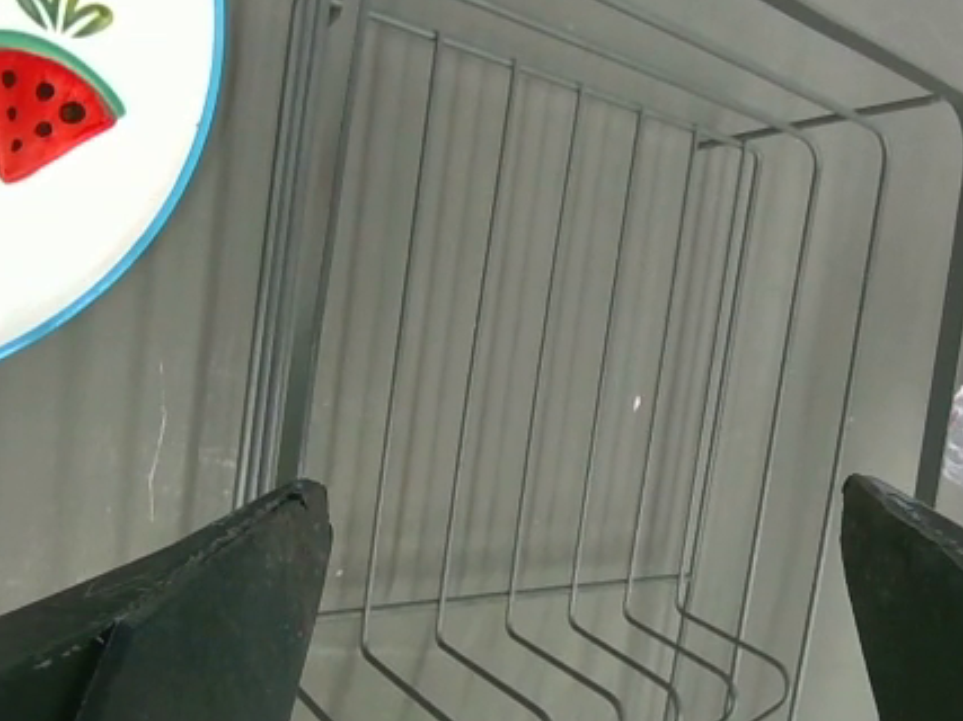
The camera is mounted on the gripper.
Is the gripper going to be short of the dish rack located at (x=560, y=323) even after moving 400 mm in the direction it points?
no
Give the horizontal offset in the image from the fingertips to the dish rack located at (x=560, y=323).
Probably 9 mm left.
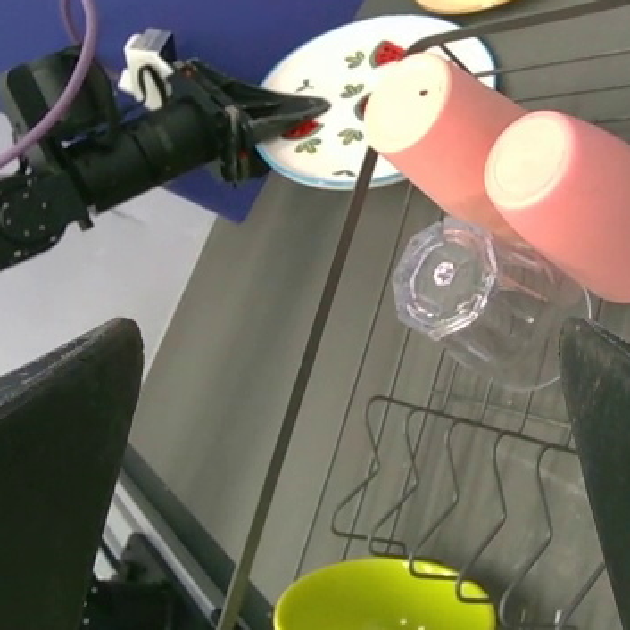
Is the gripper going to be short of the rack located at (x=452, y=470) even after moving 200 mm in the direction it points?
no
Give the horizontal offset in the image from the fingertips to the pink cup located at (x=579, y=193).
Probably 100 mm right.
